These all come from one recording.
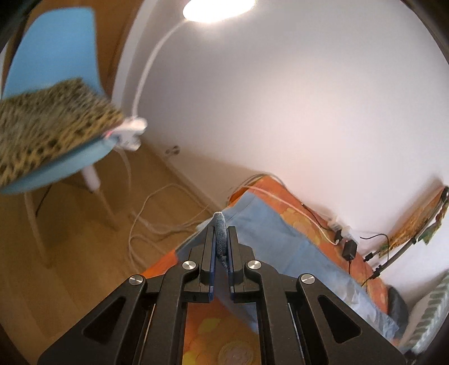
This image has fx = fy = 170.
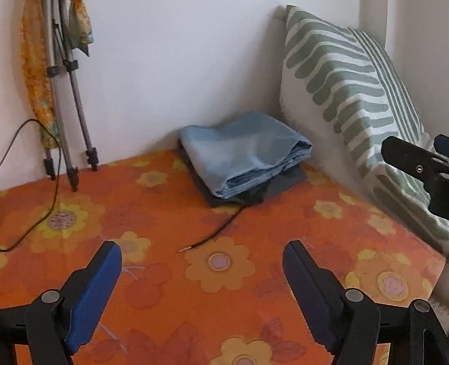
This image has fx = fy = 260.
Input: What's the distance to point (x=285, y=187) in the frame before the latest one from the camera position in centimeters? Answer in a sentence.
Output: The camera sees point (x=285, y=187) in the frame before the latest one at a depth of 64.5 centimeters.
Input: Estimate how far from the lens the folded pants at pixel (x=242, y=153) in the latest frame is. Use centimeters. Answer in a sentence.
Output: From the lens, the folded pants at pixel (x=242, y=153) in the latest frame is about 52.6 centimeters away.
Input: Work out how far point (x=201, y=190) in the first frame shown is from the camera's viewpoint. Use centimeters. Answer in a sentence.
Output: Relative to the camera, point (x=201, y=190) in the first frame shown sits at a depth of 90.9 centimeters.
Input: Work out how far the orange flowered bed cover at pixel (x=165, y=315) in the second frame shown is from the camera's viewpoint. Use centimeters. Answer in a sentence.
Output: The camera is separated from the orange flowered bed cover at pixel (x=165, y=315) in the second frame shown by 27.2 centimeters.
